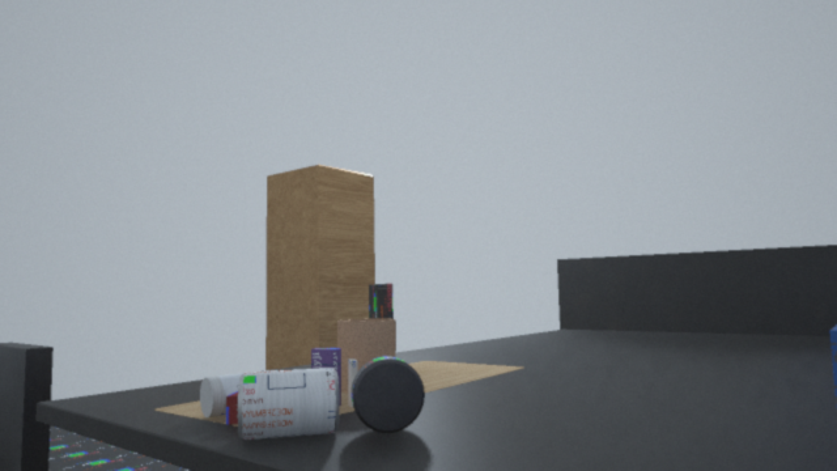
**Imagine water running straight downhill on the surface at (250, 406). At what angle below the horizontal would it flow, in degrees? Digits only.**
82

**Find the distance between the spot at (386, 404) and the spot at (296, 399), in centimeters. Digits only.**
10

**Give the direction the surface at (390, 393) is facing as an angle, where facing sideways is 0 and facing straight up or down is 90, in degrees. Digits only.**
0

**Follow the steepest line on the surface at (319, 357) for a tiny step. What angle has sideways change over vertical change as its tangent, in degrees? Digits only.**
0

